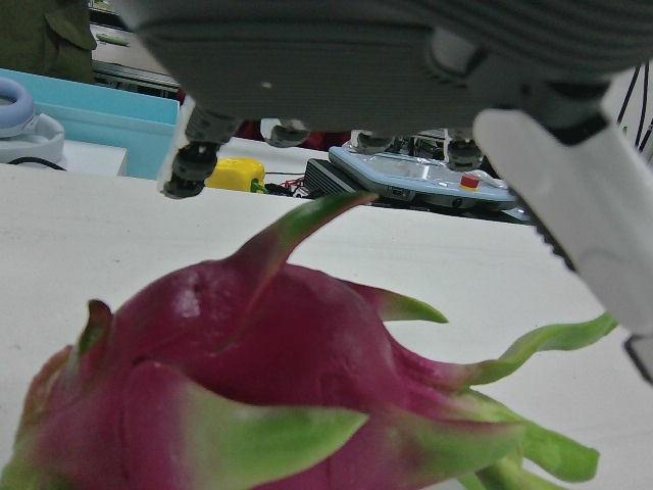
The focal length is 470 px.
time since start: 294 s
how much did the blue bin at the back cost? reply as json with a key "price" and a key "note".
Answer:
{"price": null, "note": "can't tell the price from a photo"}
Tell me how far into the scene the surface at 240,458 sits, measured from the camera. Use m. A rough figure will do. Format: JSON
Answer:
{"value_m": 0.12}
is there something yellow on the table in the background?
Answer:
yes, there's a yellow object near the back of the table.
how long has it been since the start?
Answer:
294 seconds
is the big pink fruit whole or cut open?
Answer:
whole, not cut
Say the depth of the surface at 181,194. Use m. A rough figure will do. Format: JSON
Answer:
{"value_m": 0.16}
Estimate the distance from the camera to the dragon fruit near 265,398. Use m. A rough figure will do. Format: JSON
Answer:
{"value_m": 0.13}
